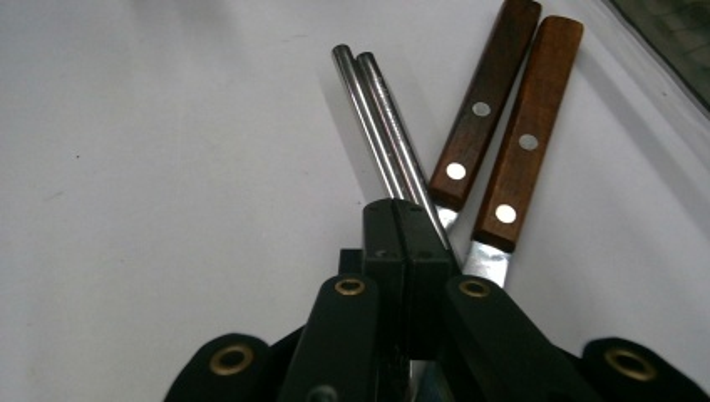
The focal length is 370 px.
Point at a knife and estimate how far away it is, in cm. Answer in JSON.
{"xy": [457, 168], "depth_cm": 11.7}
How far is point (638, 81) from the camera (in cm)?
14.1
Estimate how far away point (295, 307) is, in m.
0.111
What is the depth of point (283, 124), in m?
0.137
